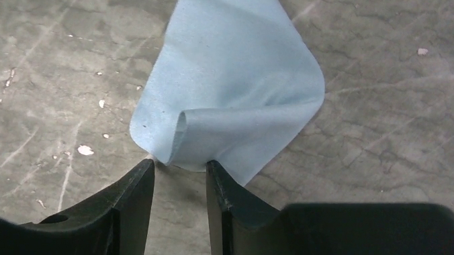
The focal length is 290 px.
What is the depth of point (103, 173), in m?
0.16
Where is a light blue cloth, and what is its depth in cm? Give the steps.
Position in the image: (232, 98)
Opposite edges: (161, 51), (321, 102)
Size in the image = sqrt((321 - 161)^2 + (102 - 51)^2) = 168 px
Actual size: about 7.9 cm
Distance = focal length * actual size / size in the image = 290 * 7.9 / 168 = 13.6 cm
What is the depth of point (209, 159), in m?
0.15
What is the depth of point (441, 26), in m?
0.13
